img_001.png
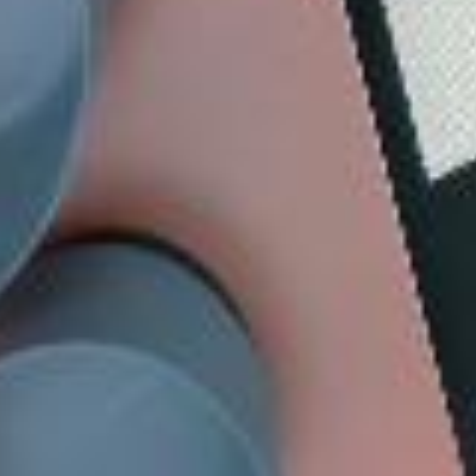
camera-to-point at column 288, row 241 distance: 24.0 cm
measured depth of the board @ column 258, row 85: 22.3 cm
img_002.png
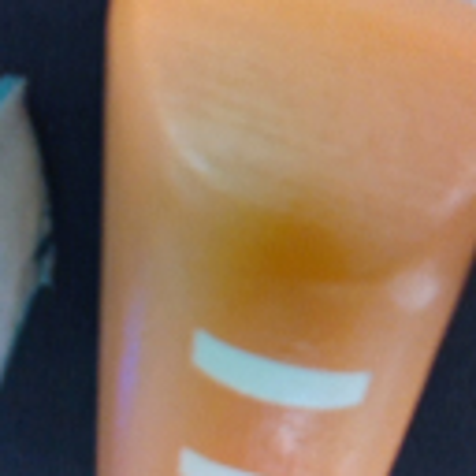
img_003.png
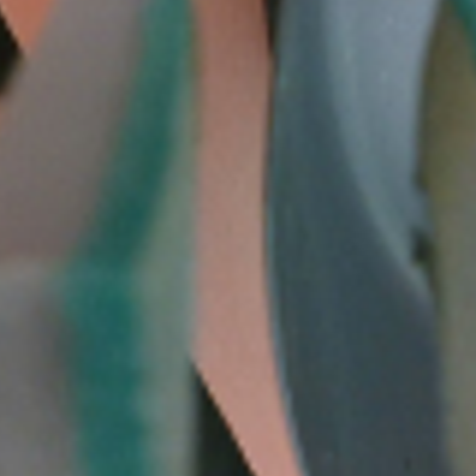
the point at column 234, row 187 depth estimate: 15.1 cm
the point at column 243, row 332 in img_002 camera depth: 5.2 cm
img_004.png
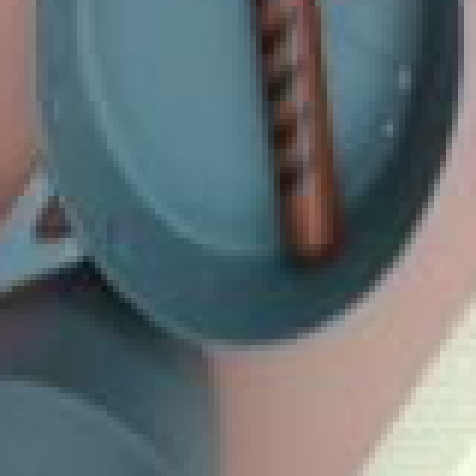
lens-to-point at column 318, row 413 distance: 33.5 cm
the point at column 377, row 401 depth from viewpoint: 33.7 cm
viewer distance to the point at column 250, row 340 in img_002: 5.3 cm
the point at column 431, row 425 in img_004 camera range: 34.7 cm
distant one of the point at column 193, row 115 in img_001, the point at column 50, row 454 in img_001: the point at column 50, row 454 in img_001
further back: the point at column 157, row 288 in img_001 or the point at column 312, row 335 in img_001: the point at column 312, row 335 in img_001
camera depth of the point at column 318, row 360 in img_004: 32.9 cm
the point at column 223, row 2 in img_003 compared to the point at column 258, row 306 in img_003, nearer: the point at column 223, row 2 in img_003
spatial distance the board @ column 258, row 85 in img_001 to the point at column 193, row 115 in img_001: 2.2 cm
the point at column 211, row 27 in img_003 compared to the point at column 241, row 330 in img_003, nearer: the point at column 211, row 27 in img_003
